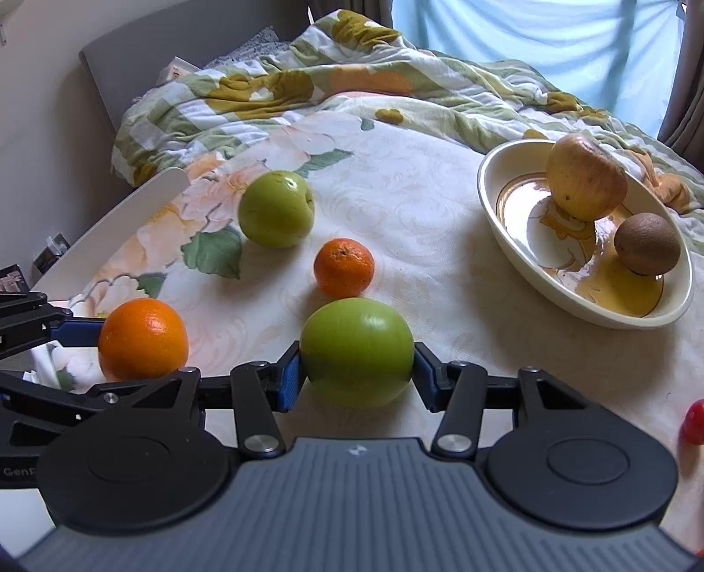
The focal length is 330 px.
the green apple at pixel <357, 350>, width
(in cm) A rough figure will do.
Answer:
Approximately 4 cm.
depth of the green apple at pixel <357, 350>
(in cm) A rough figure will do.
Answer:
Approximately 11 cm.
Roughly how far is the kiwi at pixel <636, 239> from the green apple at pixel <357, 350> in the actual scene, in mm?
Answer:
Approximately 207 mm.
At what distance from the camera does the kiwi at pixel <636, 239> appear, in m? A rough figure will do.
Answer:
Approximately 0.16 m.
